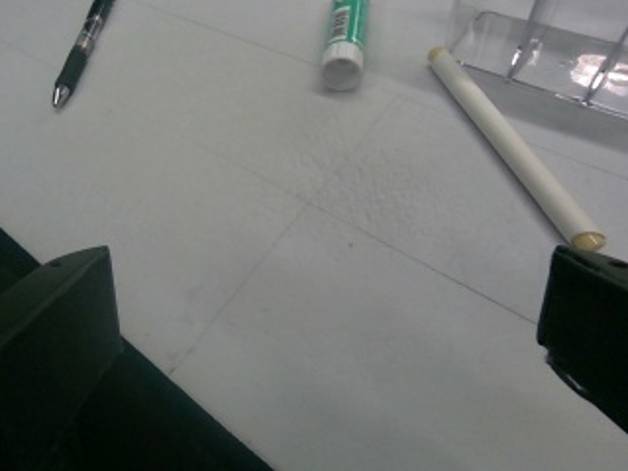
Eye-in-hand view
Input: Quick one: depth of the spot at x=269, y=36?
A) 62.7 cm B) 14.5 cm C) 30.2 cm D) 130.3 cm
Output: C
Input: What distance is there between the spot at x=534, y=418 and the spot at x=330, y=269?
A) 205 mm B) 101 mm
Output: B
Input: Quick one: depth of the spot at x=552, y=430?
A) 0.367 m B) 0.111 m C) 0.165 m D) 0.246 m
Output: C
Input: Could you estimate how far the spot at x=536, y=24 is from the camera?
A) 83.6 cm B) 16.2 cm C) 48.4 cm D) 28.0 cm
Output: D
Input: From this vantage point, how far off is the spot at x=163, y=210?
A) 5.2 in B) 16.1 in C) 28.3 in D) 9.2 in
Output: D
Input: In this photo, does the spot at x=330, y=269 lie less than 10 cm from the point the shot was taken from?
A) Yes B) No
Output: B
